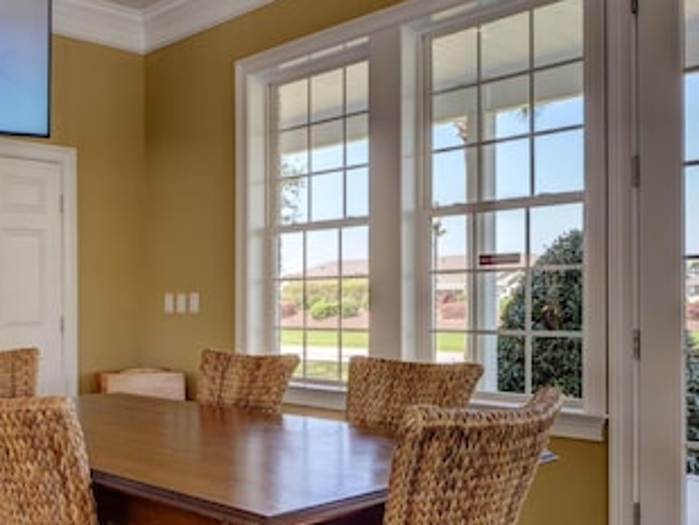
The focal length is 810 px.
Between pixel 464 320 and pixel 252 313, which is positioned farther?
pixel 252 313

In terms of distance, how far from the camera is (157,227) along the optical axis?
16.6ft

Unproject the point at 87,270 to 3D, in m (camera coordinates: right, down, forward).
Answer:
(-1.62, 0.05, 4.83)

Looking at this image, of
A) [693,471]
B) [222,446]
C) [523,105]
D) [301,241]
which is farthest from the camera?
[301,241]

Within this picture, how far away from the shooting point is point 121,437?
2169mm

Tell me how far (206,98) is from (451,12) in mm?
1637

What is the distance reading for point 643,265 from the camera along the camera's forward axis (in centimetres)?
312

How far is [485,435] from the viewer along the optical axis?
1.44 m

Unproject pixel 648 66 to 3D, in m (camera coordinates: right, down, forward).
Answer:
(1.05, -0.69, 3.15)

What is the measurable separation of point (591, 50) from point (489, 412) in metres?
2.19

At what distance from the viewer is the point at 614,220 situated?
3.19 m

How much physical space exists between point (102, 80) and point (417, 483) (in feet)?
13.8

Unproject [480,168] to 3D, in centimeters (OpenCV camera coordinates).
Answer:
(55, -40, 370)

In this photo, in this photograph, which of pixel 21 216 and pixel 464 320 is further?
pixel 21 216

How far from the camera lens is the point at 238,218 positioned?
4.53 meters

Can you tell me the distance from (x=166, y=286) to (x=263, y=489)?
138 inches

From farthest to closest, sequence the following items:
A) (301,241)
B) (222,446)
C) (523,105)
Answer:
(301,241) → (523,105) → (222,446)

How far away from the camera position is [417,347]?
382cm

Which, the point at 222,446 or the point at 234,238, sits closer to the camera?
the point at 222,446

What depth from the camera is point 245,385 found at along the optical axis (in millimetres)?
3030

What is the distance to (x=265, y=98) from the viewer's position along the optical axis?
15.1 feet

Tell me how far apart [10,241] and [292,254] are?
5.37ft

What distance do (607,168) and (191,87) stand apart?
8.60 feet
